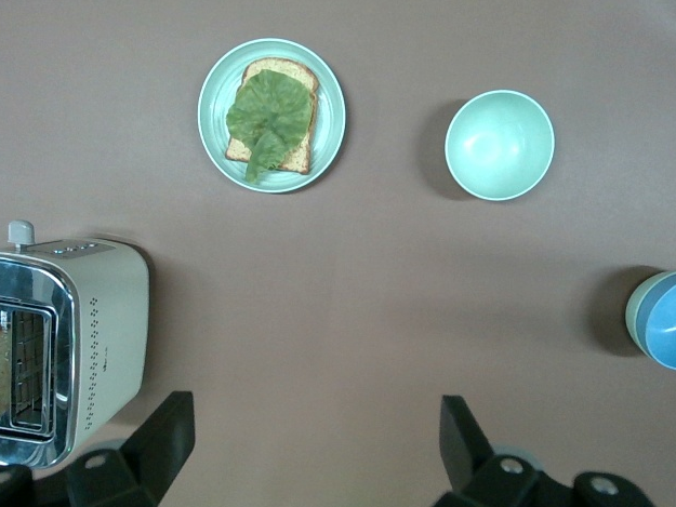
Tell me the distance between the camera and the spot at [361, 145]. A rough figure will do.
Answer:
23 inches
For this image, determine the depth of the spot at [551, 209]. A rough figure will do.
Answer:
23 inches
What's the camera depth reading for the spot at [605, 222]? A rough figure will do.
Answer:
23 inches
